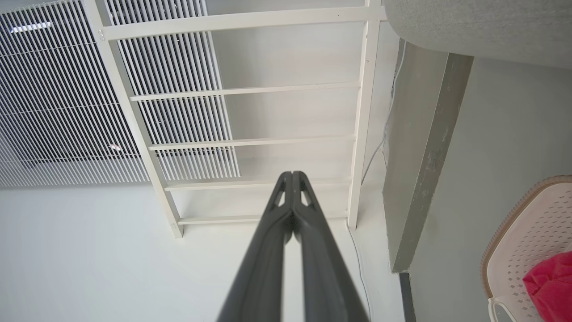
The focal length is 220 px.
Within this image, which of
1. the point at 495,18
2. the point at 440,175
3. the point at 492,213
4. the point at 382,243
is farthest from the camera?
the point at 382,243

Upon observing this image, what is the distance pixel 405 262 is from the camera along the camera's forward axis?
92.7cm

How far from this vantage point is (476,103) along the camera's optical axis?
21.73 inches

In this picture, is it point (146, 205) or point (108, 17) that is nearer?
point (108, 17)

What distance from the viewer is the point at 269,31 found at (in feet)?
2.776

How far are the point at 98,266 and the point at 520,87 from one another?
1.665 meters

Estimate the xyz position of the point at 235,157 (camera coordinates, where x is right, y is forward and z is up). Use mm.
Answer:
(-213, 925, 11)

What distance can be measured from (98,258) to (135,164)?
0.495 metres

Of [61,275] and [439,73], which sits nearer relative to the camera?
[439,73]

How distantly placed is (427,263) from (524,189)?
503mm

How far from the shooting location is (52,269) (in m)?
1.029

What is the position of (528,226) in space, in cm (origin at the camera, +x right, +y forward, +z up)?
(37.8, 32.2, -10.5)

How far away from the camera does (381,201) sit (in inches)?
41.21

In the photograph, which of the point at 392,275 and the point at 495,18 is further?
the point at 392,275

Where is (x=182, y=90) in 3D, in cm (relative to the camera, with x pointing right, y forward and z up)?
(-37.1, 77.5, 24.8)

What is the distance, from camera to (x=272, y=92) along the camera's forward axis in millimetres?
970

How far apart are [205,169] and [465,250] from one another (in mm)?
961

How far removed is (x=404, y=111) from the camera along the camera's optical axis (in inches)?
31.11

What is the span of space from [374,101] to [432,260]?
0.652 m

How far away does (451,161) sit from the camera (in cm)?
65.8

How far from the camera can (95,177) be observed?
1128 mm

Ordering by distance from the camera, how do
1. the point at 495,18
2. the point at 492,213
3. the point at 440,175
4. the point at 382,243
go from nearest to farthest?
the point at 495,18 < the point at 492,213 < the point at 440,175 < the point at 382,243

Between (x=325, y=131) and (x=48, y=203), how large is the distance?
1553 mm
